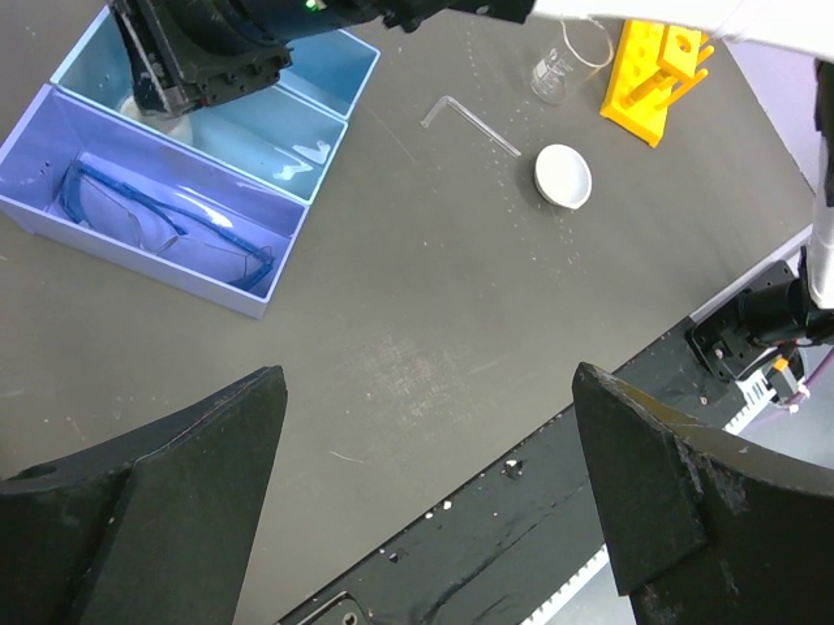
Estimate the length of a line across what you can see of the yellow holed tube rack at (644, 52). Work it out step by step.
Real size ≈ 8.4 cm
Edge pixels: (613, 71), (687, 92)
Size in pixels = √((687 − 613)² + (92 − 71)²) = 77 px
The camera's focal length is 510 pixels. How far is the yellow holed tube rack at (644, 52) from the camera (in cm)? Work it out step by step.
Depth = focal length × real size / size in pixels = 510 × 8.4 / 77 = 55.6 cm
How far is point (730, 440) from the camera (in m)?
0.089
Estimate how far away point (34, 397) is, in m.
0.323
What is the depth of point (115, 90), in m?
0.359
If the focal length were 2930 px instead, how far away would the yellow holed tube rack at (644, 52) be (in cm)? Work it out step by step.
Depth = focal length × real size / size in pixels = 2930 × 8.4 / 77 = 319.6 cm
